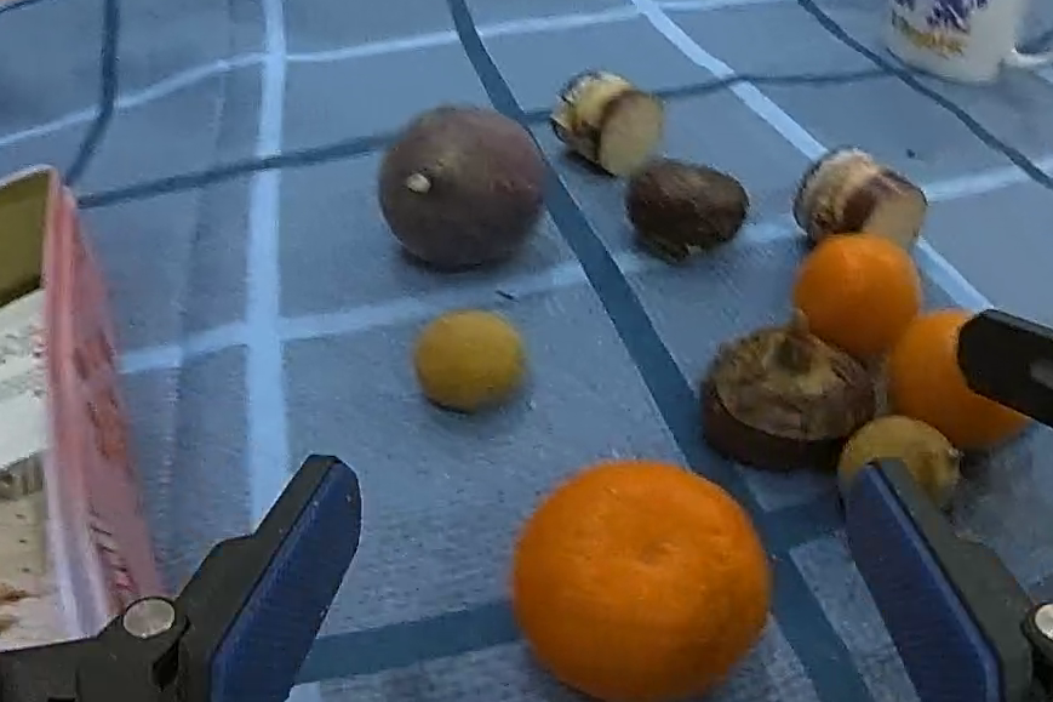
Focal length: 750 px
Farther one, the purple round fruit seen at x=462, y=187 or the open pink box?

Looks like the purple round fruit.

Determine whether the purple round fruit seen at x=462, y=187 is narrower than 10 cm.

yep

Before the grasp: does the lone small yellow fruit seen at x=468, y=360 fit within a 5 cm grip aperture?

yep

